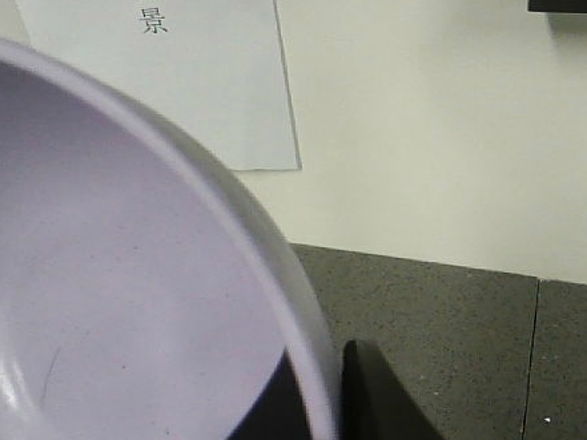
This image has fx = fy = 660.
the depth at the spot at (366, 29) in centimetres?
around 51.8 cm
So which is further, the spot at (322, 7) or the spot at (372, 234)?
the spot at (372, 234)
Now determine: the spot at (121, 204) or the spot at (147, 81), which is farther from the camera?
the spot at (147, 81)
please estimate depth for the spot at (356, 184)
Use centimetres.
around 63.3 cm
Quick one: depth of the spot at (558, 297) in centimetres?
around 61.1 cm
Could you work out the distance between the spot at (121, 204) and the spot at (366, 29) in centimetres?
around 41.6 cm
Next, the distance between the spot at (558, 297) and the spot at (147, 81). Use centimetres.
around 42.5 cm
